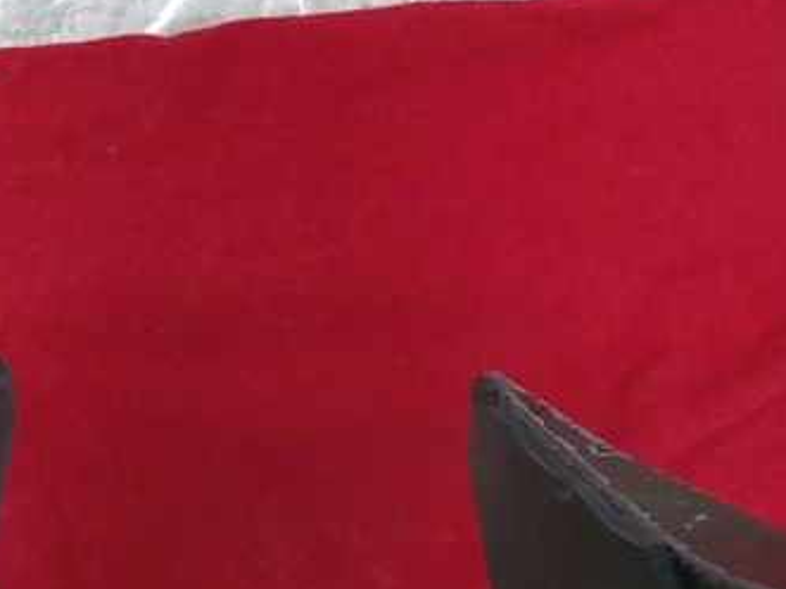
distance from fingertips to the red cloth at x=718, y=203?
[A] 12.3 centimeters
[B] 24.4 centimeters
[B] 24.4 centimeters

